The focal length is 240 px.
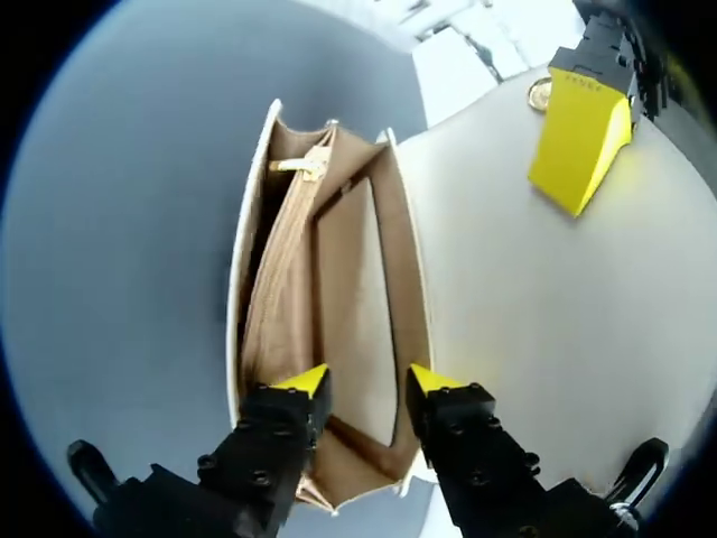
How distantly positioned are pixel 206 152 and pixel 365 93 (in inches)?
10.26

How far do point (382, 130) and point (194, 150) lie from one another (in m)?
0.259

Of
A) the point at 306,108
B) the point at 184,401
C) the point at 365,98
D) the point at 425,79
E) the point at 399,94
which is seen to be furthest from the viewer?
the point at 425,79

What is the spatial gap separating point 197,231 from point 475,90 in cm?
46.6

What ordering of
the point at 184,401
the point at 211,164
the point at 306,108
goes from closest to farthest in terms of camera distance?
the point at 184,401 < the point at 211,164 < the point at 306,108

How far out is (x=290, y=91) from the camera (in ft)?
0.680

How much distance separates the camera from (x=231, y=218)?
0.568 feet

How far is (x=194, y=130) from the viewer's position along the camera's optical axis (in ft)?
0.466

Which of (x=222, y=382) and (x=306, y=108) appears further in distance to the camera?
(x=306, y=108)

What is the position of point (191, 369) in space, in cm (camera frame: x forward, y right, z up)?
(14.1, -14.4, -7.2)

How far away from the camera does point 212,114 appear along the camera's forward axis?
5.96 inches

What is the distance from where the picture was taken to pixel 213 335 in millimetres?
158

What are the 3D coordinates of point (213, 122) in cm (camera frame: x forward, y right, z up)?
(15.4, -15.1, 15.0)

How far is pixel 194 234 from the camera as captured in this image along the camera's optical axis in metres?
0.151

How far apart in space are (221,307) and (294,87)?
262 mm

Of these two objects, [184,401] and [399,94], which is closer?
[184,401]

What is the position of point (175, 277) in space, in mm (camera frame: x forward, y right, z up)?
(140, -152, 1)

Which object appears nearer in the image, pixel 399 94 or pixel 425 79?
pixel 399 94

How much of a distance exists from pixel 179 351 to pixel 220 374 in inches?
1.57

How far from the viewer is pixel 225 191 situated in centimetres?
16.9

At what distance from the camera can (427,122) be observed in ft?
1.281

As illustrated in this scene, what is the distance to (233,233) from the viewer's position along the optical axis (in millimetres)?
175

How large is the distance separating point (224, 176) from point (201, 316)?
121 mm
